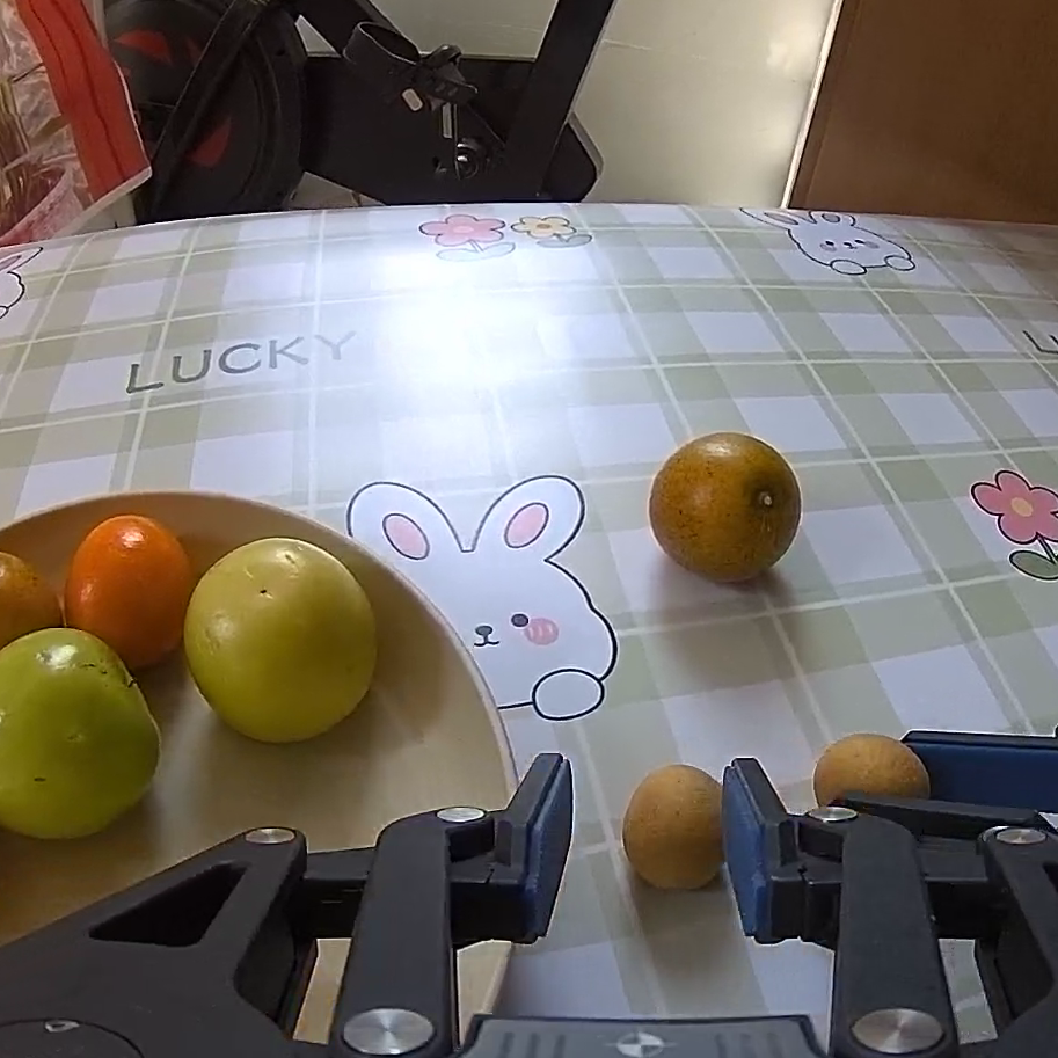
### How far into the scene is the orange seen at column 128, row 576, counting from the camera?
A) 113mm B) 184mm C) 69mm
B) 184mm

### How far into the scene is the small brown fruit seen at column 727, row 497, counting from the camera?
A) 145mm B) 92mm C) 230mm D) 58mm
C) 230mm

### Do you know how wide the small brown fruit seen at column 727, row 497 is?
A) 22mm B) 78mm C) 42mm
C) 42mm

